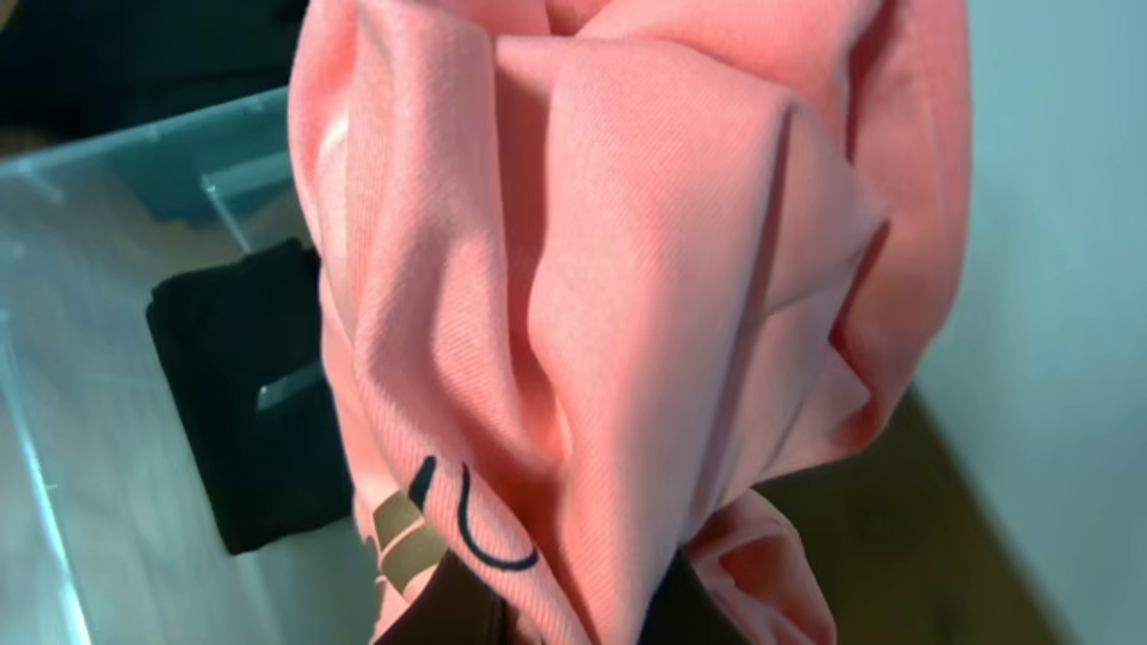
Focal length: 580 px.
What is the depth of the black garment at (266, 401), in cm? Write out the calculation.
Physical size: about 16.8 cm
Edges: (225, 267), (306, 529)
Size in the image = sqrt((306 - 225)^2 + (529 - 267)^2) = 274 px
Depth = focal length * physical size / size in the image = 580 * 16.8 / 274 = 35.6 cm
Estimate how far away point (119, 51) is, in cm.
39.1
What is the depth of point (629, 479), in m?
0.069
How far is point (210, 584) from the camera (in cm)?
35.1
